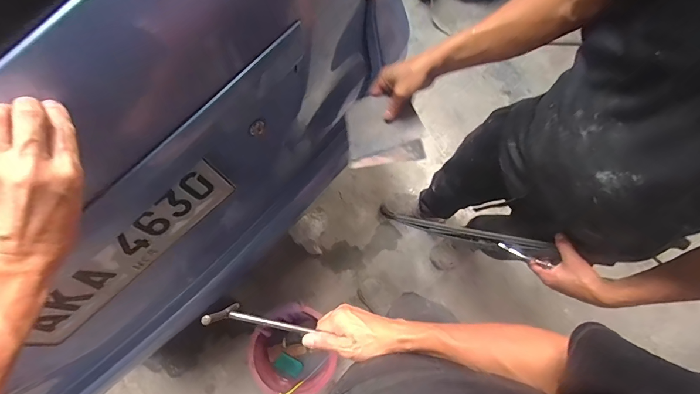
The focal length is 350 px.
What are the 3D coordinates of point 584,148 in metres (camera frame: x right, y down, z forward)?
(0.321, -0.066, 0.474)

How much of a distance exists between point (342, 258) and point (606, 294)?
0.964 m

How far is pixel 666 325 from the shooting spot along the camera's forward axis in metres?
1.260

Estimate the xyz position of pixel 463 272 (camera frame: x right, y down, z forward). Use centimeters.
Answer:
(44.3, 29.7, 135.3)

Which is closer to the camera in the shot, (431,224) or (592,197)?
(592,197)

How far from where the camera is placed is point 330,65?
779 mm

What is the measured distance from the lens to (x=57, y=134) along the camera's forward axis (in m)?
0.284

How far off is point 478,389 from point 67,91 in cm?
76.9

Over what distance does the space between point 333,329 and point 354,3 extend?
574mm

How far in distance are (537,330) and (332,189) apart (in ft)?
3.642

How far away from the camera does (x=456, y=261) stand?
4.417 feet

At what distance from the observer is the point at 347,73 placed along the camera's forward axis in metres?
0.805

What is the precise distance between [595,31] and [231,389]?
148.2cm

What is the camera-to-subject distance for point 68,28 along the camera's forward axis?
0.595 meters

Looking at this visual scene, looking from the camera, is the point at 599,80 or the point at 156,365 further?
the point at 156,365

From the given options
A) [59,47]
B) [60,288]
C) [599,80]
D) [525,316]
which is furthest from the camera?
[525,316]

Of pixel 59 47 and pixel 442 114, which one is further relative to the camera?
pixel 442 114

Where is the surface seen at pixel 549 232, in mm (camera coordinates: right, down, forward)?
(378, 67, 659)

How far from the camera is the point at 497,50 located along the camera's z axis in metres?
0.551

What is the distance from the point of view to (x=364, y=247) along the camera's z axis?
143.0cm

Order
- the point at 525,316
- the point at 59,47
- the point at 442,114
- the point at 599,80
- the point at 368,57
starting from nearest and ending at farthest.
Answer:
the point at 599,80
the point at 59,47
the point at 368,57
the point at 525,316
the point at 442,114

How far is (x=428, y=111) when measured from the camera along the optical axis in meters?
1.514

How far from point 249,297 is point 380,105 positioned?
0.968 metres
